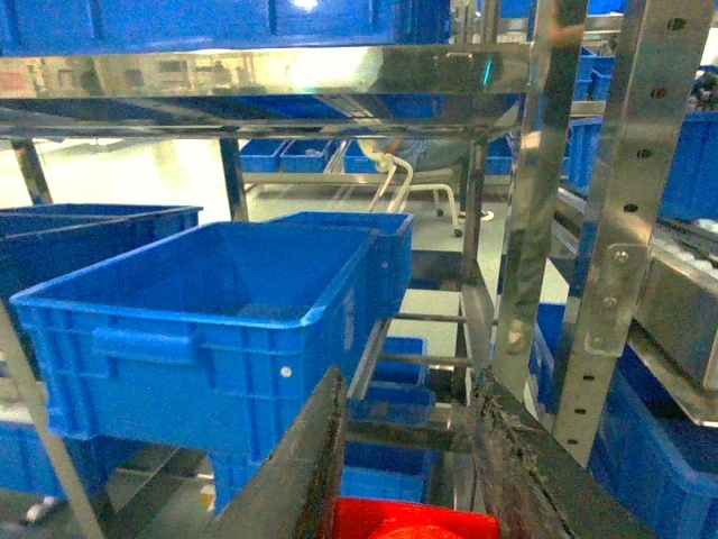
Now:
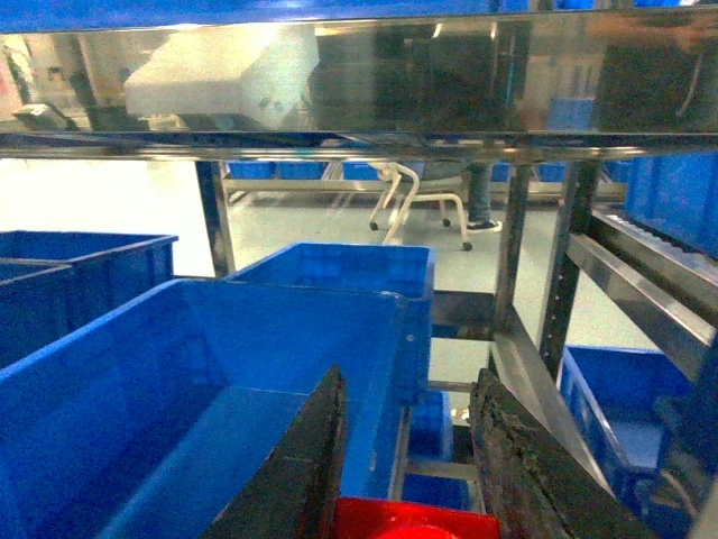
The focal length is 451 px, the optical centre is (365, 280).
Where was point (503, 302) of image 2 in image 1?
[469, 258]
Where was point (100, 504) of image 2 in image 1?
hidden
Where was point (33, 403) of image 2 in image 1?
[133, 280]
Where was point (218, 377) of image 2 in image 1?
[243, 296]
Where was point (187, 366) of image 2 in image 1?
[220, 287]
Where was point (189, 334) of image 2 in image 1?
[221, 262]
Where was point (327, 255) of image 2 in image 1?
[325, 221]
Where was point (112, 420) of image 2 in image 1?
[174, 309]
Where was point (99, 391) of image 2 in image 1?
[167, 285]
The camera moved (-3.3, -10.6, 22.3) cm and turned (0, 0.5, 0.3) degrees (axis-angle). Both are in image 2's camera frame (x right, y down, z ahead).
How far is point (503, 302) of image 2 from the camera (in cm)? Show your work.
Same point in image 1: (469, 258)
Lens distortion: small
Without the rotation = (469, 258) rotated by (0, -0.5, -0.3) degrees = (465, 258)
Disparity in y = 258 - 302 = -44 px
Pixels from centre = 258 - 280 = -22 px
Depth = (focal length * move down - pixels from centre * move ahead) / disparity = (451 * (-10.6) - (-22) * 22.3) / (-44) = (-4780.6 - (-490.6)) / (-44) = -4290 / (-44) = 97.5 cm
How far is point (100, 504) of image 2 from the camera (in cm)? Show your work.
Same point in image 1: hidden, so can't triangulate
Estimated depth ~ 44.9 cm
